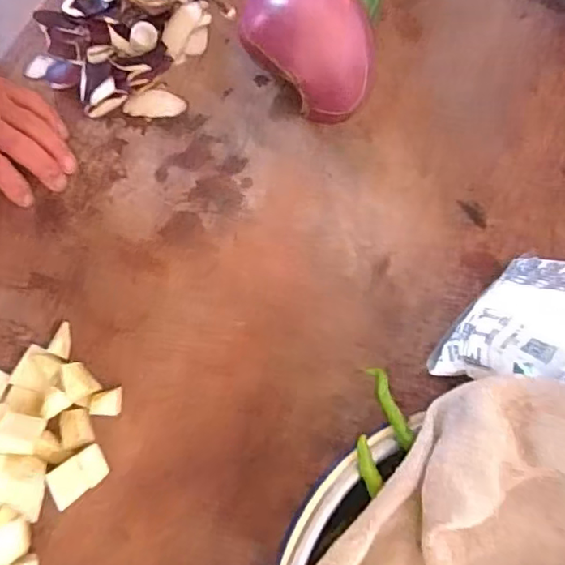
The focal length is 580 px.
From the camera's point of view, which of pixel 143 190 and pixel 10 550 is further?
pixel 143 190

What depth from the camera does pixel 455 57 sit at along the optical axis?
462 millimetres

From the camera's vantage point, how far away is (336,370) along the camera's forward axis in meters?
0.41

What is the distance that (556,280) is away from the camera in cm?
39.6

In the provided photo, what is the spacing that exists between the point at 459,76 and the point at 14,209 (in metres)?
0.36

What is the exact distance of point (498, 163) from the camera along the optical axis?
45.8 centimetres

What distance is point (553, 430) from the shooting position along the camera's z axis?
0.32 metres

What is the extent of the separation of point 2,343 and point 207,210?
17.6cm

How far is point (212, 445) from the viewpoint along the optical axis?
396 mm

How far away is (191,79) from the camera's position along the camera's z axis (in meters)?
0.44

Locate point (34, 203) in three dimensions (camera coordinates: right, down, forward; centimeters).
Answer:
(-18.6, -5.9, 40.5)

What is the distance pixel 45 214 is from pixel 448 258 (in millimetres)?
297

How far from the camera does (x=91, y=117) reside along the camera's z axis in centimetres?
42.5

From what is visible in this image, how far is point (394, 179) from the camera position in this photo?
450 mm

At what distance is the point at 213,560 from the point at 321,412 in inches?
4.54

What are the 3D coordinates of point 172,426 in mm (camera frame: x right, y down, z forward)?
(-77, 92, 395)

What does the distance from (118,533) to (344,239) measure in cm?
24.9

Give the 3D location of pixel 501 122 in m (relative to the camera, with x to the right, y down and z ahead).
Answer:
(0.162, -0.126, 0.463)

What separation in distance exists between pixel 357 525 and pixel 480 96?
0.32m
